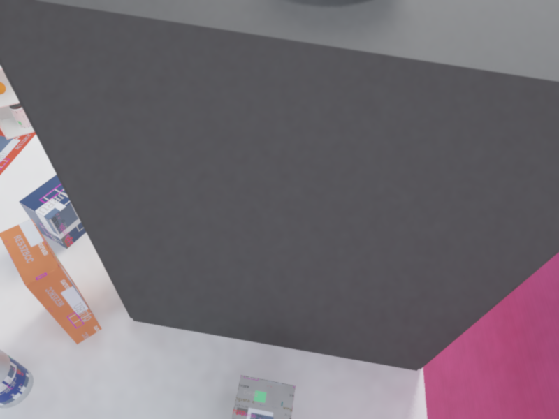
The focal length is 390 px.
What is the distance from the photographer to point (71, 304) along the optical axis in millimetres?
481

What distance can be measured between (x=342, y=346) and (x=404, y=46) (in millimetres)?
421

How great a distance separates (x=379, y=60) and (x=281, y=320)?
367 mm

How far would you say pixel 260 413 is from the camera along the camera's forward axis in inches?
16.87

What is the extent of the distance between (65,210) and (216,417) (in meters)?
0.380

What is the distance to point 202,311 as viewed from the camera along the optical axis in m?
0.512

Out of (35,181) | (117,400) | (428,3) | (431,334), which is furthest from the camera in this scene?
(35,181)

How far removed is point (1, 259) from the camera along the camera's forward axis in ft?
2.030

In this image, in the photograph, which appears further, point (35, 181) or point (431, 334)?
point (35, 181)

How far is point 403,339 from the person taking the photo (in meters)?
0.487

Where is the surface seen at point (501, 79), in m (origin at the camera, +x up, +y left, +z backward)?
(0.072, -0.123, -0.214)

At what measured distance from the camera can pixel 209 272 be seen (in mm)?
427

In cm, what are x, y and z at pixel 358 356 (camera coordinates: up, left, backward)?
(-21.1, -11.3, -55.3)

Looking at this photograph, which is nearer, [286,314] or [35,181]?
[286,314]

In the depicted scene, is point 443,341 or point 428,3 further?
point 443,341

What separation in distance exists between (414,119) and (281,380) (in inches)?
16.80

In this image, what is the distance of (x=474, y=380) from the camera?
0.694m

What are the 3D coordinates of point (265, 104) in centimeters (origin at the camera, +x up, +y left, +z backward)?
(6.8, 0.9, -24.9)

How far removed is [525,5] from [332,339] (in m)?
0.418

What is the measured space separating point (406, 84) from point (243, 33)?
0.320 feet

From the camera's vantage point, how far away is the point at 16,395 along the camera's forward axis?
480 millimetres

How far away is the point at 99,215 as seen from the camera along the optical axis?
373 mm

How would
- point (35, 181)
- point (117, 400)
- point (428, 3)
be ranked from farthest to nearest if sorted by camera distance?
point (35, 181)
point (117, 400)
point (428, 3)
